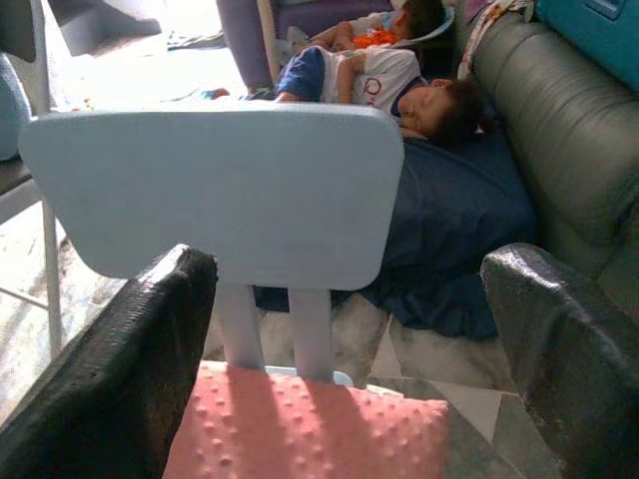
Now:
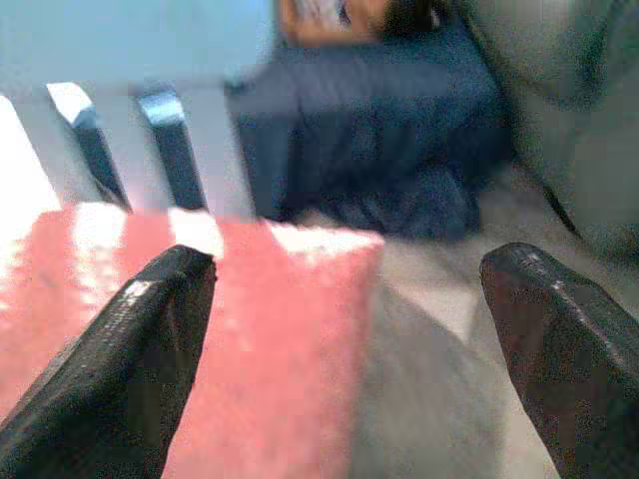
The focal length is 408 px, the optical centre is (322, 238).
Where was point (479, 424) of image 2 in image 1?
out of view
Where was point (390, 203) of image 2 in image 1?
[430, 299]
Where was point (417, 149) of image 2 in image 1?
[459, 255]
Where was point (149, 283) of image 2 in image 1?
on the gripper
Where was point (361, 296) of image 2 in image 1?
[431, 465]
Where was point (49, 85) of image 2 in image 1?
hidden
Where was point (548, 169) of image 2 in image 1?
hidden
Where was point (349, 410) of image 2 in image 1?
out of view
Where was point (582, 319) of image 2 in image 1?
on the gripper
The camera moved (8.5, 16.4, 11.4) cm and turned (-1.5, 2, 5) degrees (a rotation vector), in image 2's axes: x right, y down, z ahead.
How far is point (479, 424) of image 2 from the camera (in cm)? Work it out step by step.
In image 1: out of view, so can't triangulate
Depth by eye ≈ 56.8 cm
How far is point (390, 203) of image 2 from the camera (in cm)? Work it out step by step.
In image 1: (430, 299)
Lens distortion: small
Without the rotation = (430, 299) rotated by (1.5, -2, -5) degrees = (419, 279)
Parallax in y = 279 − 203 = 76 px
Pixels from centre = 279 − 238 = 41 px
Depth = (focal length × move down − pixels from centre × move ahead) ÷ parallax = (408 × 16.4 − 41 × 11.4) ÷ 76 = (6691.2 − 467.4) ÷ 76 = 6223.8 ÷ 76 = 81.9 cm
